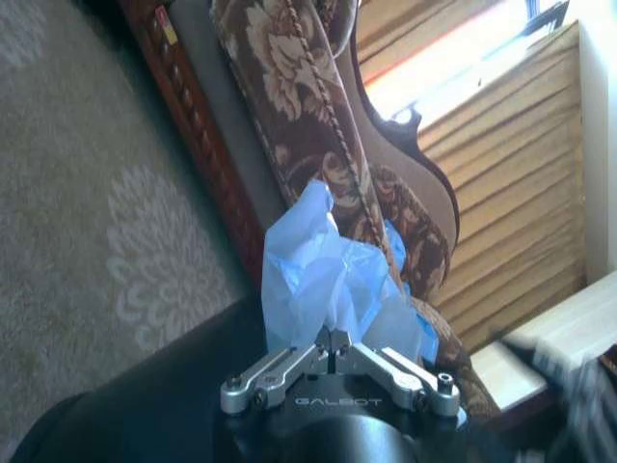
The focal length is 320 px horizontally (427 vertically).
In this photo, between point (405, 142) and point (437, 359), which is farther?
point (405, 142)

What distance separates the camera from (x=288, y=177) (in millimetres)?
737

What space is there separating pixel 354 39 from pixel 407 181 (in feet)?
2.160

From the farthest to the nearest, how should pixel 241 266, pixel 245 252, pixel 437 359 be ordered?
pixel 437 359 → pixel 241 266 → pixel 245 252

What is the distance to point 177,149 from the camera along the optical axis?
0.902 m

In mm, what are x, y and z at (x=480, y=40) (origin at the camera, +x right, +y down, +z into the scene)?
(1154, -1000, 2156)

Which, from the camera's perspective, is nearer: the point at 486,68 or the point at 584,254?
the point at 486,68

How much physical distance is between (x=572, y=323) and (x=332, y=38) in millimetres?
2770

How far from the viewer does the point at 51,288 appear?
38.8 cm

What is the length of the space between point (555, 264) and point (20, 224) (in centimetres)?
352.5

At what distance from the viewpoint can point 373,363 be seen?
5.82 inches

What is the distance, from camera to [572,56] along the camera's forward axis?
229.4 cm

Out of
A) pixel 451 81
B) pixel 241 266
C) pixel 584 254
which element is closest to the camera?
pixel 241 266

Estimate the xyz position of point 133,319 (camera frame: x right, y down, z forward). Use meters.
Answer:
(-0.292, 0.104, 0.506)

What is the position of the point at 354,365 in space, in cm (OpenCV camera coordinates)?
(2.1, 5.0, 15.9)

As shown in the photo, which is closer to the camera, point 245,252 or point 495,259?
point 245,252

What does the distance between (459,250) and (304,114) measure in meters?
2.317

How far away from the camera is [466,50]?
2156mm

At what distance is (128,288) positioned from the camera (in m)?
0.517

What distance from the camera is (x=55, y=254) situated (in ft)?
1.341

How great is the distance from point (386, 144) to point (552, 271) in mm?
2147

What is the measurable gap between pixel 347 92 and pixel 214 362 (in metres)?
1.463

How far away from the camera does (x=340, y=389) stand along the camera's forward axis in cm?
13.5
